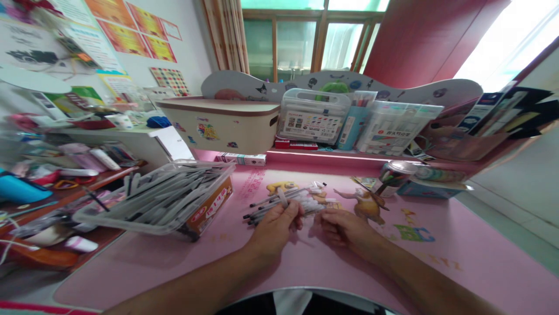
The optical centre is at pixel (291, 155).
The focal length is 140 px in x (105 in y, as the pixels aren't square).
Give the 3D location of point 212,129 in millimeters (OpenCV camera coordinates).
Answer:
(-160, -69, 276)

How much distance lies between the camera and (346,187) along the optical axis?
1.401ft

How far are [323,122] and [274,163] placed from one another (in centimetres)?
29.3

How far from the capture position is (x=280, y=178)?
0.459 meters

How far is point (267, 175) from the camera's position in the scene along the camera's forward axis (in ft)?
1.556

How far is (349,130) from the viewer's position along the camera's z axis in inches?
13.62

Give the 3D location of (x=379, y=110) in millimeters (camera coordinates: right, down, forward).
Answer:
(191, -130, 292)

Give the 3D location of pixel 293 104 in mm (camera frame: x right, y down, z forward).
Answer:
(5, -165, 329)

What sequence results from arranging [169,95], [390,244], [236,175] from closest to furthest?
[390,244]
[236,175]
[169,95]

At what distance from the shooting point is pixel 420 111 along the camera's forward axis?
0.269m

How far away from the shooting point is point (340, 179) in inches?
18.54

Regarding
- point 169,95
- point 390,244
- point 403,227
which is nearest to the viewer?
point 390,244

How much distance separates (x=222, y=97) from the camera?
399 millimetres

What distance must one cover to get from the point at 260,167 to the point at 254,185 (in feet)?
0.376

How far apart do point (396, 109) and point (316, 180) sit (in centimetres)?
32.8

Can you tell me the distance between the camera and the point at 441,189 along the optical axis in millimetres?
375

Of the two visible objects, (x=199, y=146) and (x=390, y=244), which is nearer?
(x=390, y=244)

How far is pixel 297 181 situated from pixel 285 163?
13.3 cm

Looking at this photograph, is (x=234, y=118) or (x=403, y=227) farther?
(x=403, y=227)

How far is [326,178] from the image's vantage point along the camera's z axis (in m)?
0.475

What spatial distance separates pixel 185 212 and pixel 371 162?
2.145 feet

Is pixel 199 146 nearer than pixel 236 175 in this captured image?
Yes

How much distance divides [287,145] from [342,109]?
7.14 inches
